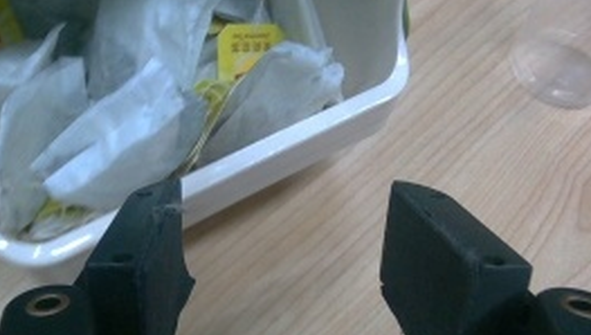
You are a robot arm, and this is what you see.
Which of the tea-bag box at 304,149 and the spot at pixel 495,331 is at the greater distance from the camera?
the tea-bag box at 304,149
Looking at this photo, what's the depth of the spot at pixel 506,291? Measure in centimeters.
7.7 cm
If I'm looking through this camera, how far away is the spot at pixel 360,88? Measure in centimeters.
16.4 cm
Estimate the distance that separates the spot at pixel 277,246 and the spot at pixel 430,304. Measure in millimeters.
108 mm
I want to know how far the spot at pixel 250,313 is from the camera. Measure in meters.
0.174 m
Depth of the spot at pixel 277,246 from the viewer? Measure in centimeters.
19.1 cm
